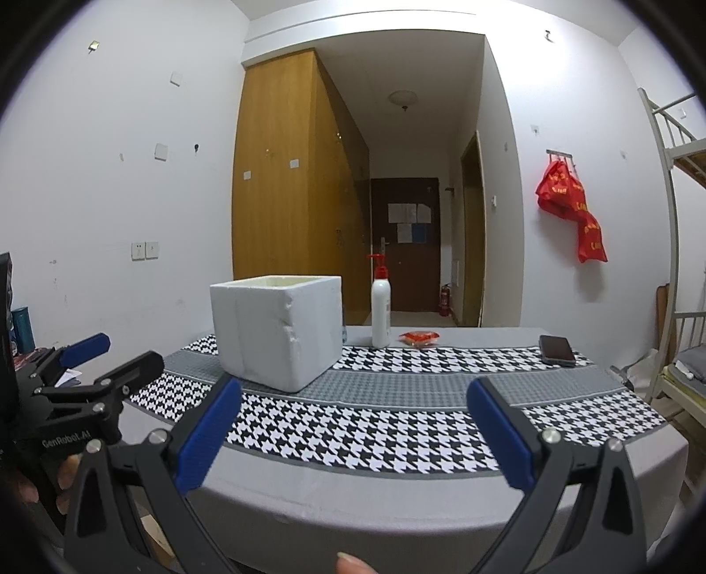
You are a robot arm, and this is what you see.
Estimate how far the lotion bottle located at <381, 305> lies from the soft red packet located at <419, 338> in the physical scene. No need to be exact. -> It comes to 0.11 m.
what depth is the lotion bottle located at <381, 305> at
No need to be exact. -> The depth is 0.56 m.
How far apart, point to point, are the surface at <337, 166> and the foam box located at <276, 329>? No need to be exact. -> Approximately 2.14 m.
